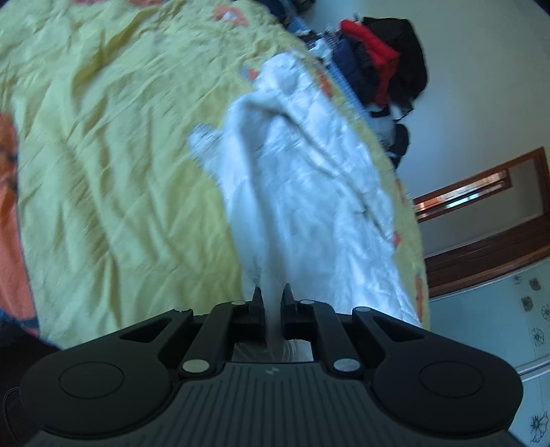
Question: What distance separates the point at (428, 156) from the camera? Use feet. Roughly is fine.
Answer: approximately 7 ft

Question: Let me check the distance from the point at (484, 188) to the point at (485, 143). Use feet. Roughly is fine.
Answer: approximately 6 ft

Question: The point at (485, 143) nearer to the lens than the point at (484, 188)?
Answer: yes

